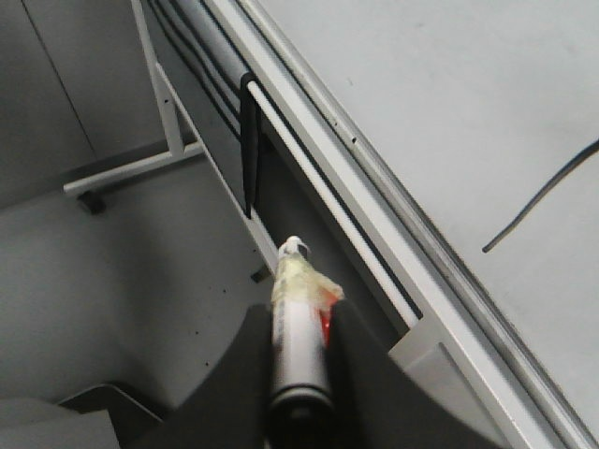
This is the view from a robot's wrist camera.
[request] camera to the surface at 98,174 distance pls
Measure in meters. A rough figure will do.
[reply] About 1.19 m.
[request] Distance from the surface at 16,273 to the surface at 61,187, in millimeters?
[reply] About 233 mm.
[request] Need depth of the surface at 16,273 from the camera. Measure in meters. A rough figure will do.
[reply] About 1.09 m.
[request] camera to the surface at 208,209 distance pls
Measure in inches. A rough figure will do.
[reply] About 48 in.
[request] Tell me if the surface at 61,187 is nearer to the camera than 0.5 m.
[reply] Nope.
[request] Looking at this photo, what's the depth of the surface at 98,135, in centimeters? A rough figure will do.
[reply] About 108 cm.
